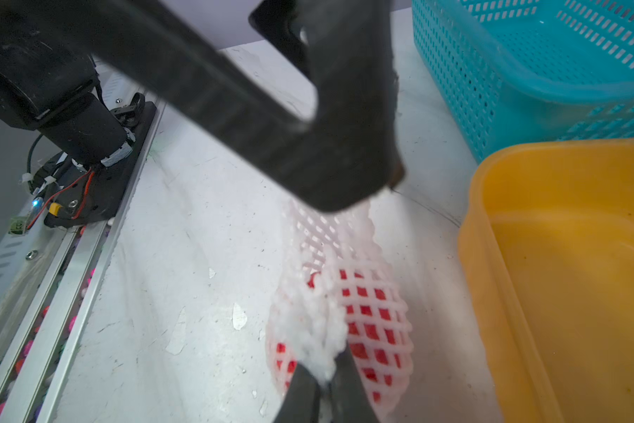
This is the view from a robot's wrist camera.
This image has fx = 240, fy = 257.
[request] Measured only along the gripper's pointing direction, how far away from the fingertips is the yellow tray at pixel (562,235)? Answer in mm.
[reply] 93 mm.
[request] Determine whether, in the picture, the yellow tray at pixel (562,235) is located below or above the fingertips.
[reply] Above.
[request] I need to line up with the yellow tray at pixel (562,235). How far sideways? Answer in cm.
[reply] 18.4 cm to the right.
